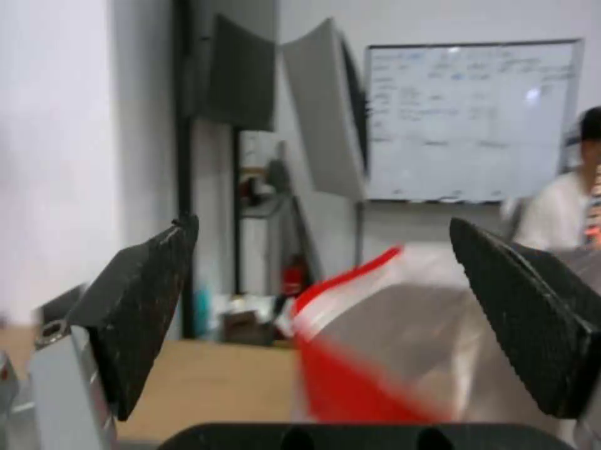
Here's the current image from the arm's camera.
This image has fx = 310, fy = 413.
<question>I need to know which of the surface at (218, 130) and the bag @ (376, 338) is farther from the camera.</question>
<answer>surface at (218, 130)</answer>
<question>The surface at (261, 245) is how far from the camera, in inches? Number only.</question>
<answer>74.7</answer>
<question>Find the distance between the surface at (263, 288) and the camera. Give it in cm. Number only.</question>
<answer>193.6</answer>
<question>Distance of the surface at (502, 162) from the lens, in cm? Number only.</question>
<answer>264.1</answer>
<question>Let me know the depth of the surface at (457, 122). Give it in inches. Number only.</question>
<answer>103.3</answer>
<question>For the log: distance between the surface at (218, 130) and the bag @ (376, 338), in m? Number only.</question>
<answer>1.163</answer>
